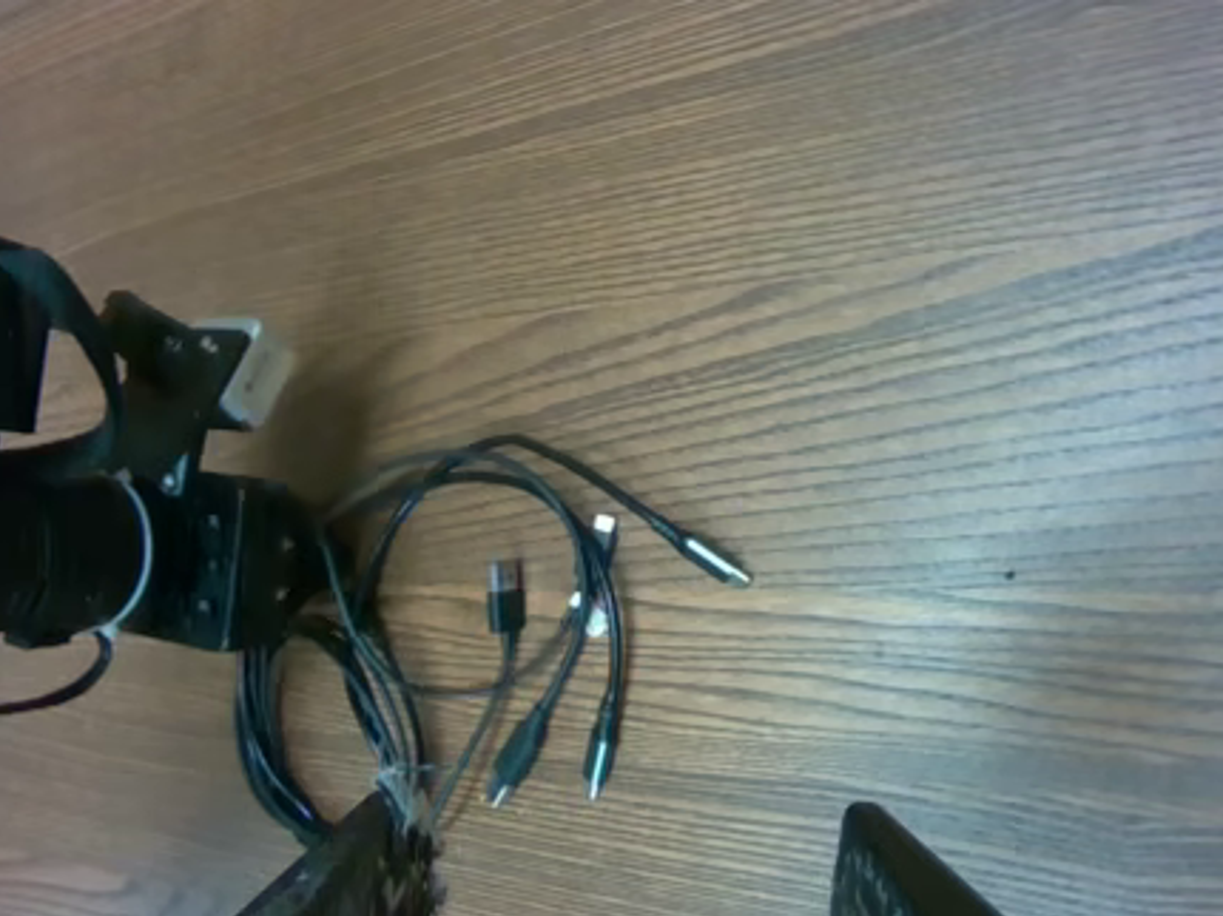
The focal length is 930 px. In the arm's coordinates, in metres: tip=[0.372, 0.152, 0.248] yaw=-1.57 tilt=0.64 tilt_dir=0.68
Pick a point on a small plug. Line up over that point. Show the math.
Small plug: at (521, 749)
Going straight down, the gripper lands at: (949, 643)
Offset right in the image: about -0.177 m
Offset up in the image: about -0.054 m
Image right, in the arm's axes = (cos(yaw), sin(yaw)) = (cos(-1.57), sin(-1.57)) = (0.001, -1.000)
Image up, in the arm's axes = (-sin(yaw), cos(yaw)) = (1.000, 0.001)
Move = offset right * image right + offset up * image up = -0.177 * (0.001, -1.000) + (-0.054) * (1.000, 0.001) = (-0.054, 0.177) m
Goal = tip + move = (0.372, 0.152) + (-0.054, 0.177) = (0.318, 0.329) m
Length of the move = sqrt((-0.054)^2 + 0.177^2) = 0.185 m
Lined up already (within 0.02 m)? 0.185 >= 0.02, so no
